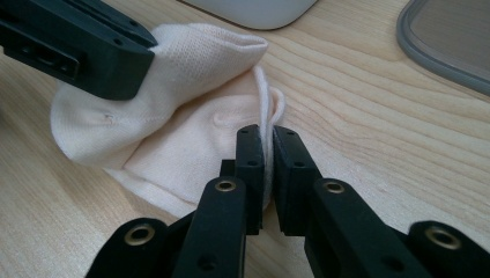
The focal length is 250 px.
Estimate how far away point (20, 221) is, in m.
0.11
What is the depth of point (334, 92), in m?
0.14
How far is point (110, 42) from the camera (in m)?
0.07
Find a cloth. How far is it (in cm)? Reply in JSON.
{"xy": [158, 137], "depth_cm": 10.4}
